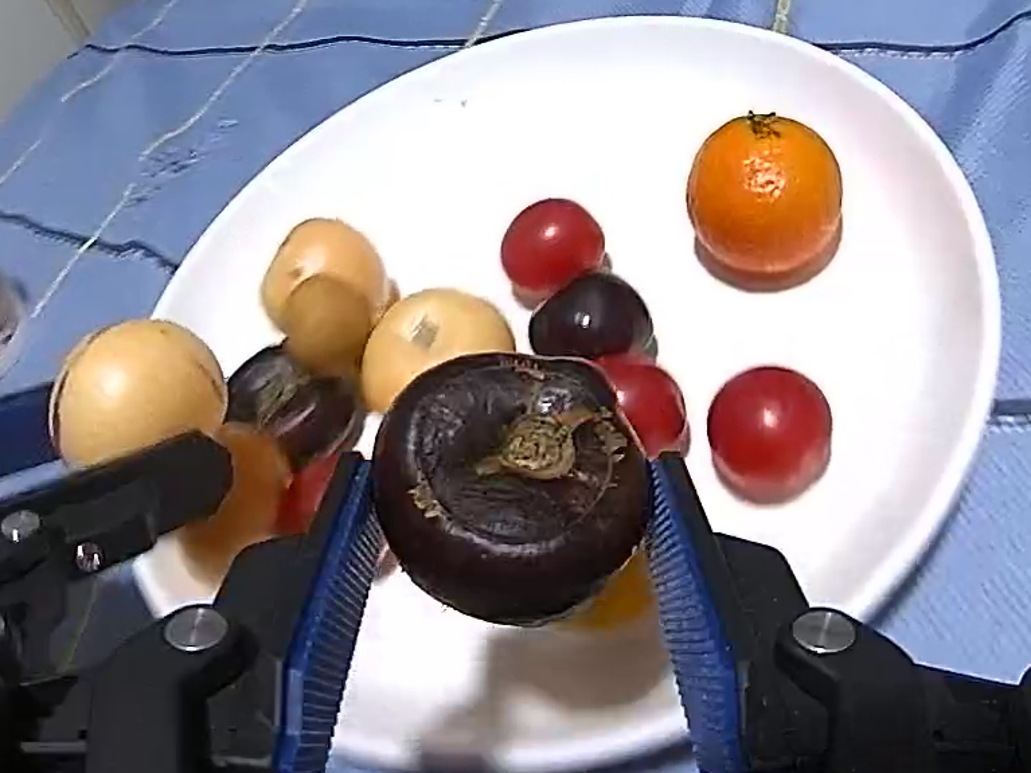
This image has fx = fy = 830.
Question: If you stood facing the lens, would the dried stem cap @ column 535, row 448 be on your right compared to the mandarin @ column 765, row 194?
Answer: yes

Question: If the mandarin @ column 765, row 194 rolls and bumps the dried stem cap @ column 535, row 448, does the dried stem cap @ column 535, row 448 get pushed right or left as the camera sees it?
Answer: left

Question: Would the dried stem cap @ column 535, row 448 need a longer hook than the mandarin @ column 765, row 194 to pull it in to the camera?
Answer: no

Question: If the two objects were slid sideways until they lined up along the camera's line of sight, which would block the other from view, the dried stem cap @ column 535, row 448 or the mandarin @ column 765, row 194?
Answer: the dried stem cap

